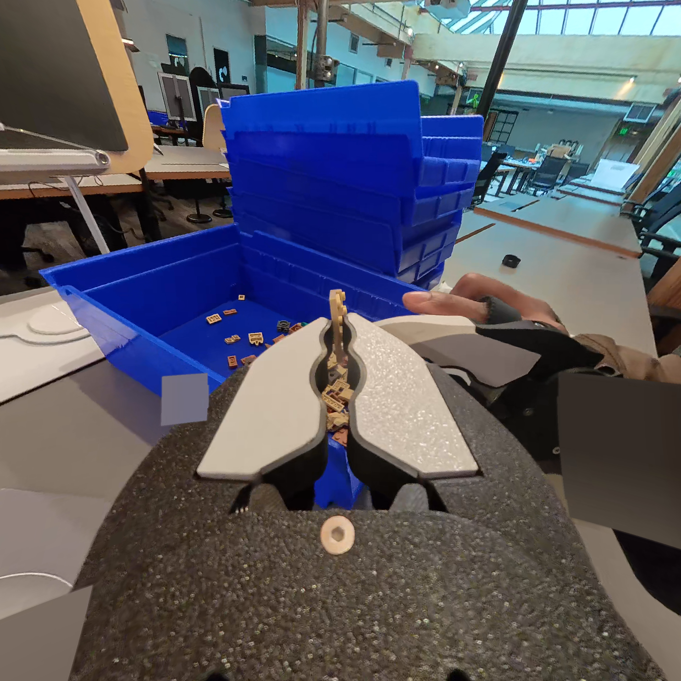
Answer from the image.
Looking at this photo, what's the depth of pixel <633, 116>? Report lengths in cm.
472.2 centimetres.
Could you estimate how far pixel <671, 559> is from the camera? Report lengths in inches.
4.3 inches.
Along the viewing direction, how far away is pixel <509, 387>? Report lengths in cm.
17.2 centimetres.
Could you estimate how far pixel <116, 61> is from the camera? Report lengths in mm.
316 millimetres.
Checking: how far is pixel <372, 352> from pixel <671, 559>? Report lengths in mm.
139 millimetres.
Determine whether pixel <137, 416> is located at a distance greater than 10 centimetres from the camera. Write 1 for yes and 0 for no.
1
